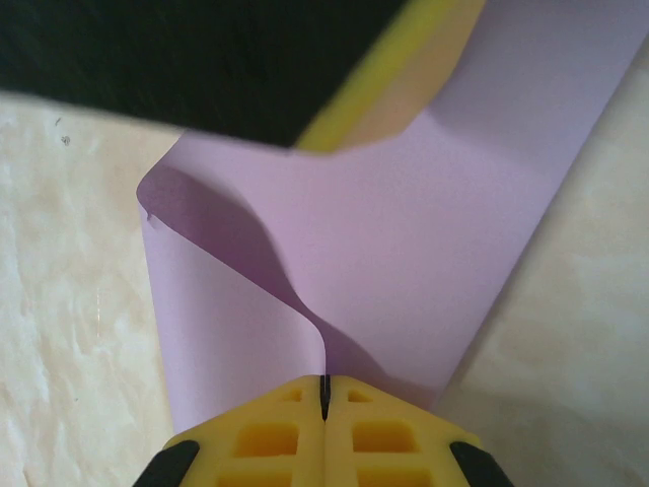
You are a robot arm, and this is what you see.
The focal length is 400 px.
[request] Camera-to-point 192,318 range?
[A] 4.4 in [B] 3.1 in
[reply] [A]
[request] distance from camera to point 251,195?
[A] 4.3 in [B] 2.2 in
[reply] [A]
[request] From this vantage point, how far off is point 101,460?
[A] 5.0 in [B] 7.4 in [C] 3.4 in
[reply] [A]
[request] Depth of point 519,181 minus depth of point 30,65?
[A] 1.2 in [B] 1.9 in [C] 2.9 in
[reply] [B]
